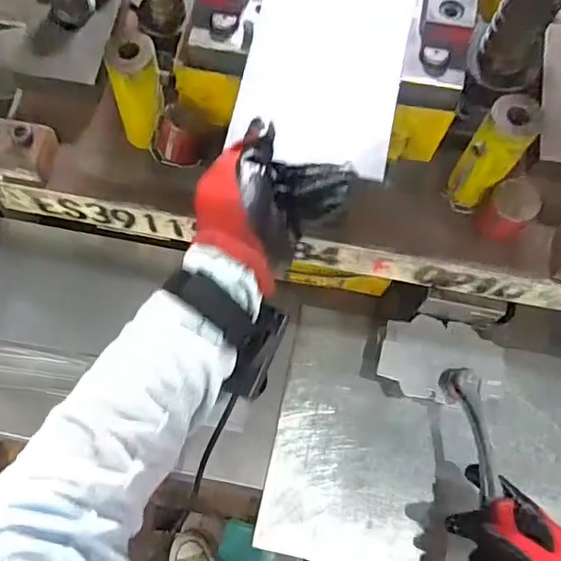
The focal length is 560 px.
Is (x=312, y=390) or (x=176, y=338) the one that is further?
(x=312, y=390)

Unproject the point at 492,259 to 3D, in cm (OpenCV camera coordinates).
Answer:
(18.6, -1.2, 51.9)

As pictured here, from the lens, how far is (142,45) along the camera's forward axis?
1.505ft

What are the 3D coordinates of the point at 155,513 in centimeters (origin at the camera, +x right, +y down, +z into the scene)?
(-29.3, 55.3, 121.6)

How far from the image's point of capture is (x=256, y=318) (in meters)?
0.382

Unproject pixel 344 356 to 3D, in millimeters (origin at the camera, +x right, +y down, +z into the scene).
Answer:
(68, 88, 601)

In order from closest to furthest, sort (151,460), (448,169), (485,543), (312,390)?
(151,460)
(485,543)
(448,169)
(312,390)

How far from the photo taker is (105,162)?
0.527 metres

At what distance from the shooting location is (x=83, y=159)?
53.2 cm

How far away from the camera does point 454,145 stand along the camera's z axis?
52.5 centimetres

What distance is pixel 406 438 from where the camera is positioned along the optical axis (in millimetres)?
568

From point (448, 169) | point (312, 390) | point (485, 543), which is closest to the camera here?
point (485, 543)

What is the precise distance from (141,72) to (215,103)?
0.258 ft

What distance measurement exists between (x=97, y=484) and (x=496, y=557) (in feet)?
1.052

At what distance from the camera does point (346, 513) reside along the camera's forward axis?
1.765 feet

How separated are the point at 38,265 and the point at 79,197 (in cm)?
8.4

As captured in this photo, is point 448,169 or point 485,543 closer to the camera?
point 485,543

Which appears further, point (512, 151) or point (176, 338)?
point (512, 151)

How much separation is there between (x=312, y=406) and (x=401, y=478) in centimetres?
11.6

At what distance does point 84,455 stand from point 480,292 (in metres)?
0.394

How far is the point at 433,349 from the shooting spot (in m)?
0.568

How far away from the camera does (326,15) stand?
0.501 meters

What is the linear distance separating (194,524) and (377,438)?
84.8 cm
